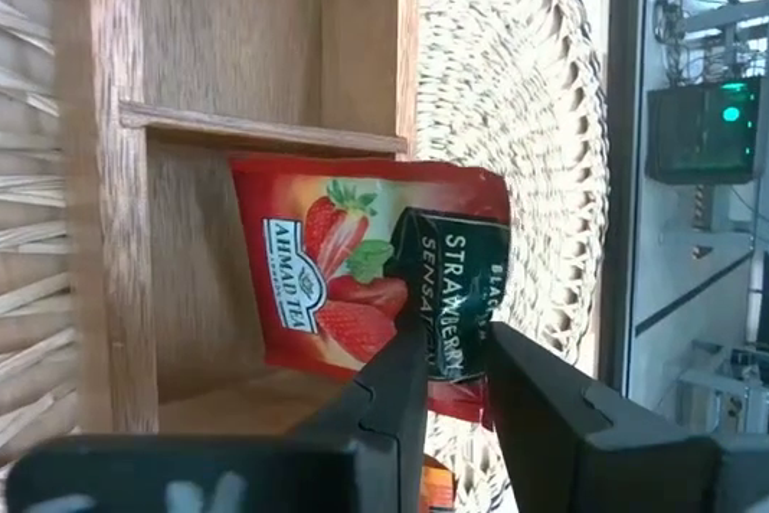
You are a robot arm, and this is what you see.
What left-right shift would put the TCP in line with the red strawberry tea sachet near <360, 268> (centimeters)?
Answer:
left 2.2 centimeters
